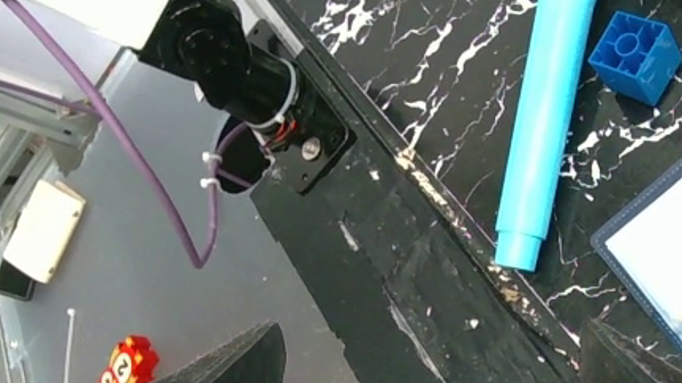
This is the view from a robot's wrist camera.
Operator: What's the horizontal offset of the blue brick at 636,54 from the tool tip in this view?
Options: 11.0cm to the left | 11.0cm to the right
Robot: 11.0cm to the right
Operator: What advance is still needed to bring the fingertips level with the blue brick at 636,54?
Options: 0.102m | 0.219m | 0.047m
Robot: 0.219m
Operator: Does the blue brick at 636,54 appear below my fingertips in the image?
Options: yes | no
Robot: no
